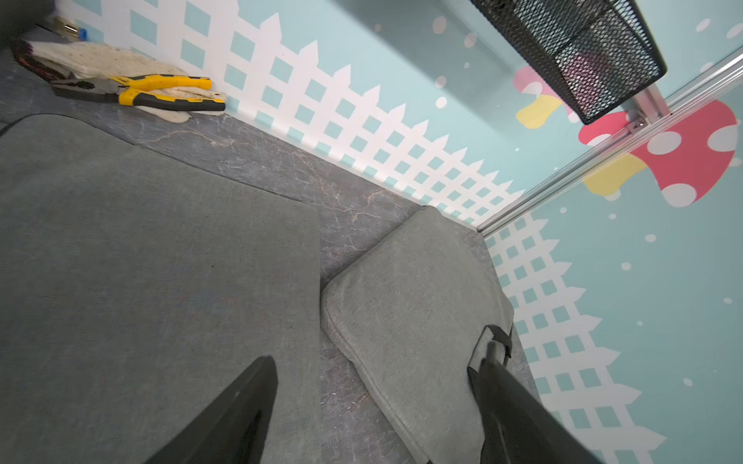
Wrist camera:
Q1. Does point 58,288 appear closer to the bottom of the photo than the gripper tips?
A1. no

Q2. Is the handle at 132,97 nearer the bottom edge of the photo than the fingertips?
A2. no

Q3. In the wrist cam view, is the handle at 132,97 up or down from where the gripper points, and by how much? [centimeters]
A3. up by 7.6

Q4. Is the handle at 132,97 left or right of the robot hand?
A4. left

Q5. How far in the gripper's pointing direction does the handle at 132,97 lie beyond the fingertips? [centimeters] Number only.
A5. 30.9

